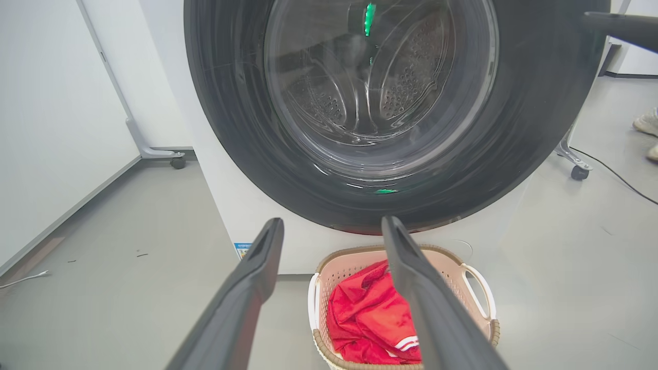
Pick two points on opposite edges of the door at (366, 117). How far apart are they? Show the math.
Physical size ≈ 45.0 cm
Opposite edges: (206, 117), (576, 117)
Size in the image = 576 - 206 = 370 px
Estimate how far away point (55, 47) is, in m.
0.639
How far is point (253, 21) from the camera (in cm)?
30.2
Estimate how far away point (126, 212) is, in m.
0.832
